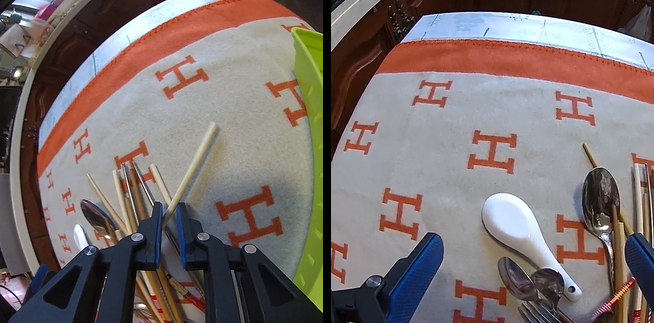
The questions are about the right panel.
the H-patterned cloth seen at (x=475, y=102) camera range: 25 cm
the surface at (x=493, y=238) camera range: 19 cm
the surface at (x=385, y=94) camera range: 27 cm
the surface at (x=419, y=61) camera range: 30 cm
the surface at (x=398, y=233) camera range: 20 cm
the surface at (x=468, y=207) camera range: 20 cm
